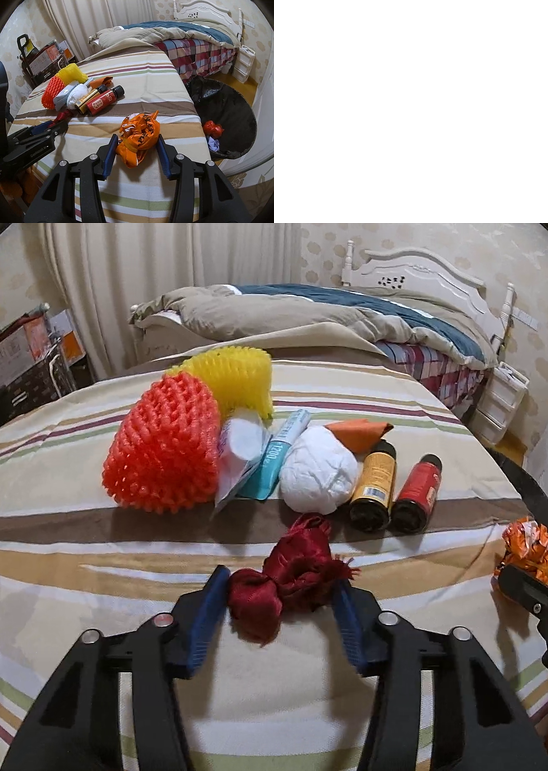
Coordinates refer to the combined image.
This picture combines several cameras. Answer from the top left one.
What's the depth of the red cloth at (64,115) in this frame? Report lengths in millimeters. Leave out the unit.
163
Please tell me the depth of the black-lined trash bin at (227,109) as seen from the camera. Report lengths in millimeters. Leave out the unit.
264
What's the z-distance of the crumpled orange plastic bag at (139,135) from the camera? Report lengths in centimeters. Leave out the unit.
10.4
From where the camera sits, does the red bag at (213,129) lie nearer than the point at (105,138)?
No
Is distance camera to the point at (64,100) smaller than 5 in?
No
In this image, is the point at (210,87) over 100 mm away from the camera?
Yes
